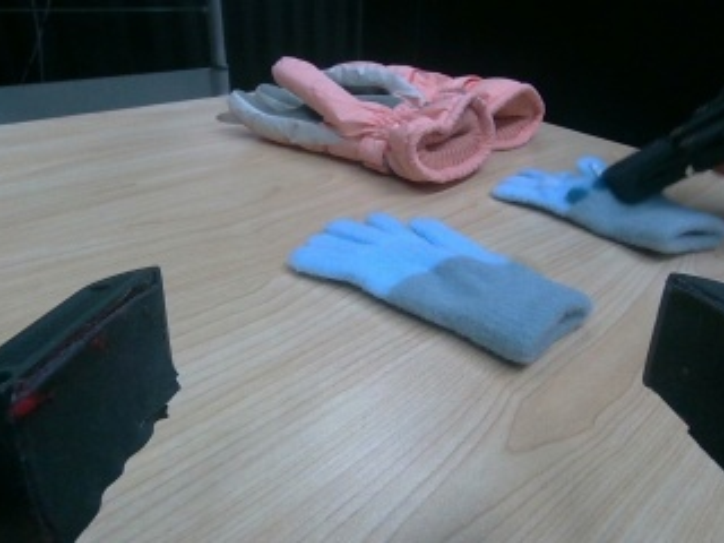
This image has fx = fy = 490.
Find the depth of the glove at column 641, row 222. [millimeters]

approx. 277 mm

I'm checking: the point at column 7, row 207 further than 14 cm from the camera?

yes

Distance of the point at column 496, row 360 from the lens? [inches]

approx. 7.6 in

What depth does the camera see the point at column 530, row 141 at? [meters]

approx. 0.444 m

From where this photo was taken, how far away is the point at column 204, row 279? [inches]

approx. 9.1 in

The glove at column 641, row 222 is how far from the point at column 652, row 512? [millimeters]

approx. 184 mm

